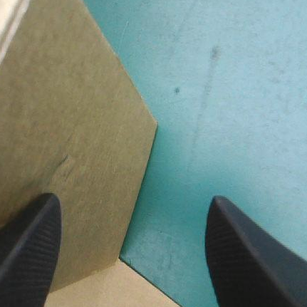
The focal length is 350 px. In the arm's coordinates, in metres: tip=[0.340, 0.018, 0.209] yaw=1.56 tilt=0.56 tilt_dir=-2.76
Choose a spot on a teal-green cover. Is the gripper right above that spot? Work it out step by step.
Teal-green cover: pixel (243, 80)
Where the gripper would land: (173, 201)
Gap right in the picture ≈ 0.049 m
Gap up in the picture ≈ 0.086 m
Picture right, in the arm's axes = (cos(yaw), sin(yaw)) = (cos(1.56), sin(1.56)) = (0.011, 1.000)
Picture up, in the arm's axes = (-sin(yaw), cos(yaw)) = (-1.000, 0.011)
Move = gap right × picture right + gap up × picture up = 0.049 × (0.011, 1.000) + 0.086 × (-1.000, 0.011) = (-0.085, 0.050) m
New position = tip + move = (0.340, 0.018) + (-0.085, 0.050) = (0.255, 0.068) m
Distance to move = √((-0.085)² + 0.050²) = 0.099 m
Lined up (within 0.02 m)? 0.099 ≥ 0.02, so no
